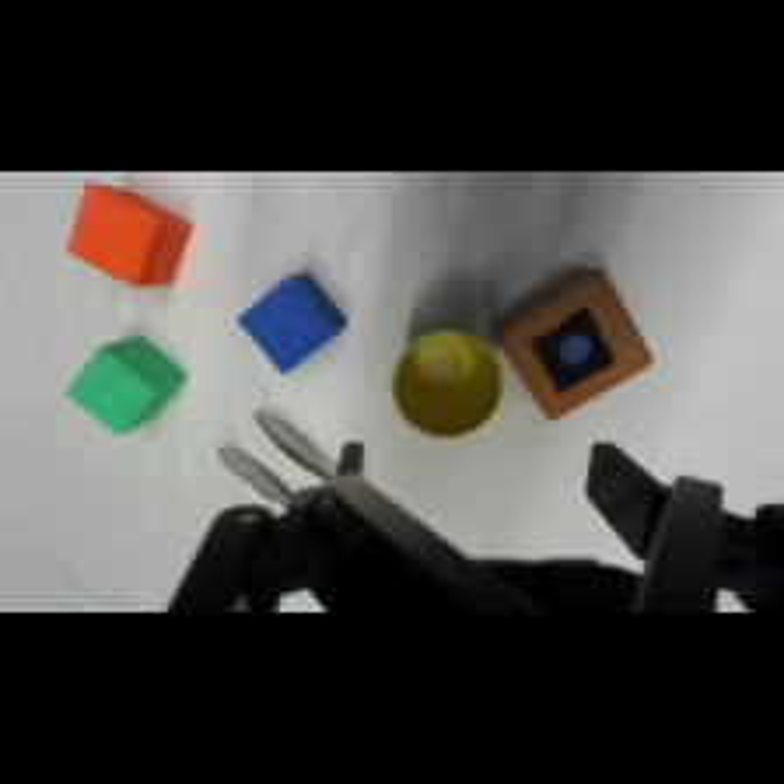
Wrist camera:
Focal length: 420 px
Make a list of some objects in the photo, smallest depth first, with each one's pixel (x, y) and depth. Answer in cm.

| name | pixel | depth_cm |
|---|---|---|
| orange block | [127, 236] | 30.9 |
| brown box | [586, 292] | 31.0 |
| blue block | [295, 320] | 32.1 |
| green block | [127, 383] | 34.1 |
| yellow cup | [446, 383] | 37.4 |

